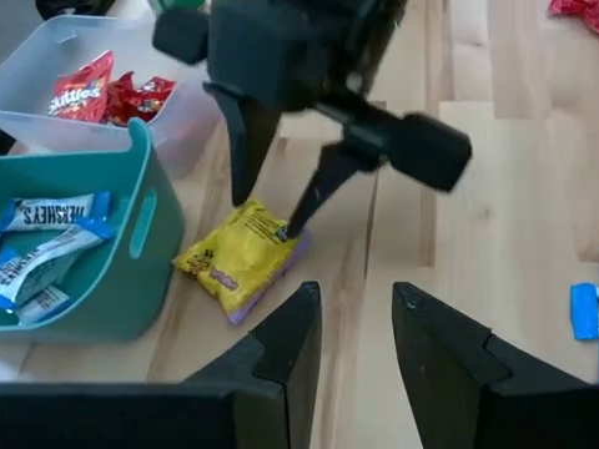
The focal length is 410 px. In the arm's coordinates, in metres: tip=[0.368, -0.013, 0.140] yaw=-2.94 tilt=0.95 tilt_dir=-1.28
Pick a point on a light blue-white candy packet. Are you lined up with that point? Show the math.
Light blue-white candy packet: at (30, 272)
Where the gripper would land, going straight down: (372, 403)
Gap right in the picture ≈ -0.219 m
Gap up in the picture ≈ 0.081 m
Picture right, in the arm's axes = (cos(yaw), sin(yaw)) = (cos(-2.94), sin(-2.94)) = (-0.980, -0.200)
Picture up, in the arm's axes = (-sin(yaw), cos(yaw)) = (0.200, -0.980)
Move = gap right · picture right + gap up · picture up = -0.219 · (-0.980, -0.200) + 0.081 · (0.200, -0.980) = (0.231, -0.036) m
New position = tip + move = (0.368, -0.013) + (0.231, -0.036) = (0.599, -0.049) m
Distance to move = √(0.231² + (-0.036)²) = 0.234 m
Lined up (within 0.02 m)? 0.234 ≥ 0.02, so no
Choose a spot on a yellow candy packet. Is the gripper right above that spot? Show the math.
Yellow candy packet: at (246, 253)
Where the gripper would land, going straight down: (372, 403)
Gap right in the picture ≈ -0.076 m
Gap up in the picture ≈ 0.092 m
Picture right, in the arm's axes = (cos(yaw), sin(yaw)) = (cos(-2.94), sin(-2.94)) = (-0.980, -0.200)
Picture up, in the arm's axes = (-sin(yaw), cos(yaw)) = (0.200, -0.980)
Move = gap right · picture right + gap up · picture up = -0.076 · (-0.980, -0.200) + 0.092 · (0.200, -0.980) = (0.093, -0.075) m
New position = tip + move = (0.368, -0.013) + (0.093, -0.075) = (0.461, -0.088) m
Distance to move = √(0.093² + (-0.075)²) = 0.119 m
Lined up (within 0.02 m)? 0.119 ≥ 0.02, so no
